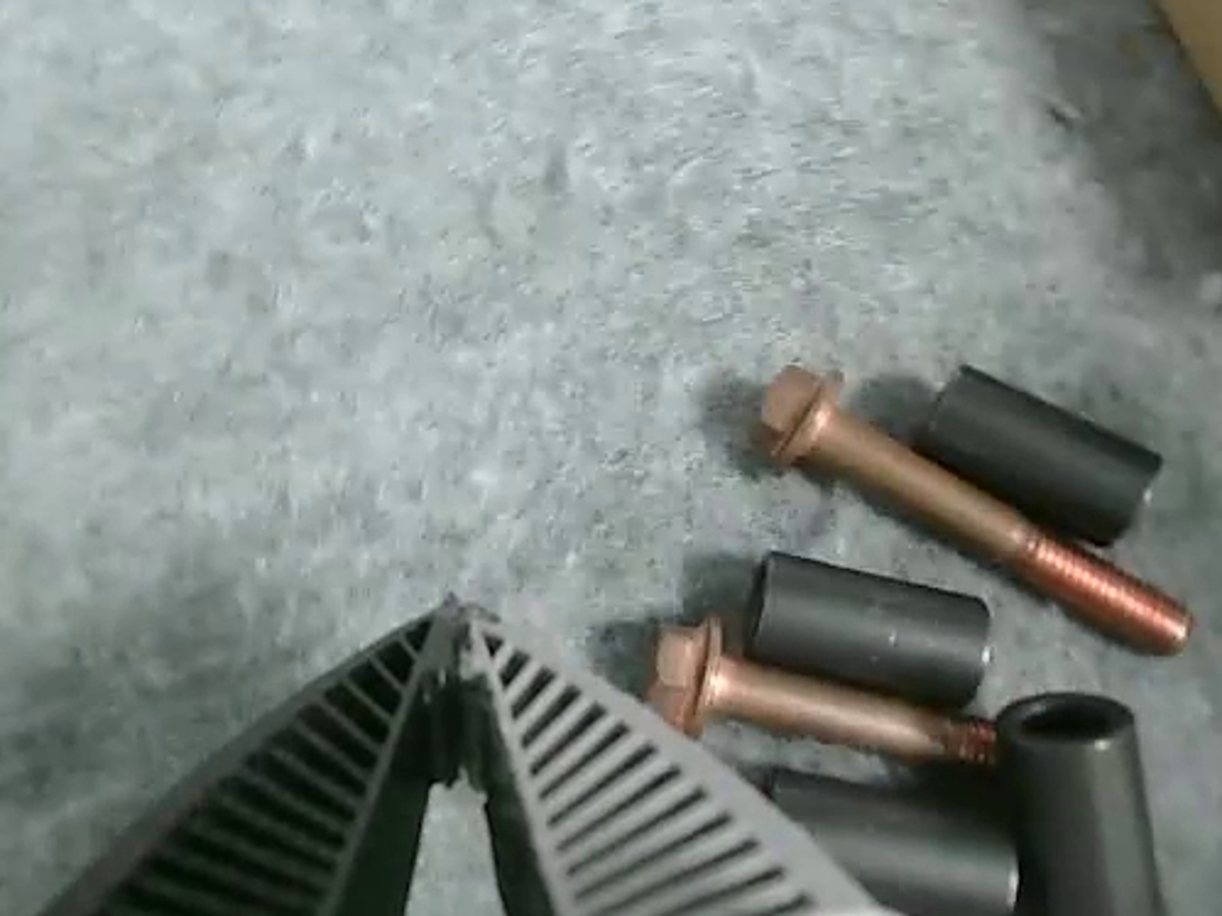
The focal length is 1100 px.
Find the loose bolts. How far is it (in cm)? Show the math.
Pixel: (961, 508)
Opposite edges: (765, 399), (1188, 621)
Apparent size = √((1188 − 765)² + (621 − 399)²) = 478 px
True size ≈ 7.2 cm
Depth = focal length × true size ÷ apparent size = 1100 × 7.2 ÷ 478 = 16.6 cm
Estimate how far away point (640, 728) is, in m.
0.105
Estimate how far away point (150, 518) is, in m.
0.196
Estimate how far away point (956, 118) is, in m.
0.216
